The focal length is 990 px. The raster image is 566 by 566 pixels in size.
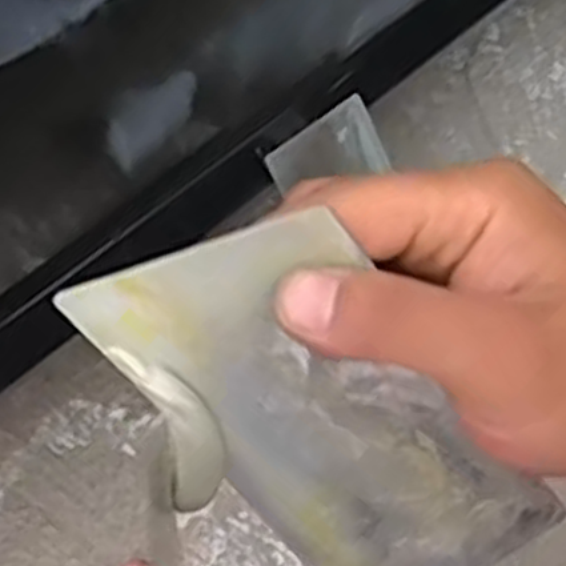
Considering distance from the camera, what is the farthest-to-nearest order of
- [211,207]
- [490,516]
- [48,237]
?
[48,237] → [211,207] → [490,516]

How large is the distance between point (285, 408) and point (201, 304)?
0.039m

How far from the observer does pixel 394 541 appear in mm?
294

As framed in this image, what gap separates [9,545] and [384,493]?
561 millimetres

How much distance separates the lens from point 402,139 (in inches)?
40.64

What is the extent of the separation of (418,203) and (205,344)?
68 mm

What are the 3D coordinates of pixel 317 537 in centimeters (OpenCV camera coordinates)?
(1.0, 7.6, 29.3)

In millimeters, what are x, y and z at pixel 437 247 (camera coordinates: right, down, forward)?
(41, -9, 263)

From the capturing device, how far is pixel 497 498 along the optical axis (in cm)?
29.0

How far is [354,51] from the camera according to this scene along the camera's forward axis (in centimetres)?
66.2

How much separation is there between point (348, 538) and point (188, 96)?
0.298 metres

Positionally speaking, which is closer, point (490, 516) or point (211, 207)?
point (490, 516)

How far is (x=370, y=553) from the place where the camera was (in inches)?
11.62

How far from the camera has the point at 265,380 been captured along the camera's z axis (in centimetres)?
27.5

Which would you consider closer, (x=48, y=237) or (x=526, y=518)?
(x=526, y=518)

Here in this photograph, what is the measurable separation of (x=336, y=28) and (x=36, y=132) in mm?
367

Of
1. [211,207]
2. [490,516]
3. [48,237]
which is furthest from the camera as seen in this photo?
[48,237]

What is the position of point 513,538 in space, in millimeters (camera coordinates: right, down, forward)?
(70, 78, 295)

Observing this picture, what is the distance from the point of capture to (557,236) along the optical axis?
0.257 meters

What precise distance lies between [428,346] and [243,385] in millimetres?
57

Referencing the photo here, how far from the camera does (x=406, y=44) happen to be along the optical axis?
2.323 ft

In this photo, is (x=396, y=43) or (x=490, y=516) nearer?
(x=490, y=516)

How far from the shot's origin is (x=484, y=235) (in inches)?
10.10
